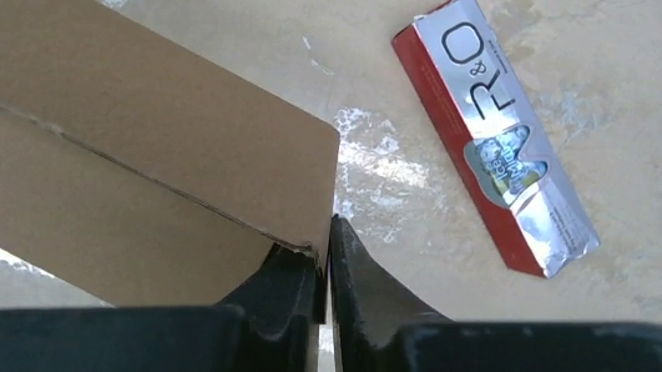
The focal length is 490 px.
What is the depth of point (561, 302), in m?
0.361
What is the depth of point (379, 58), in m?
0.338
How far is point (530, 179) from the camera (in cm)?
31.1
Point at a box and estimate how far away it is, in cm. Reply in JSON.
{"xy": [453, 59], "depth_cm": 30.4}
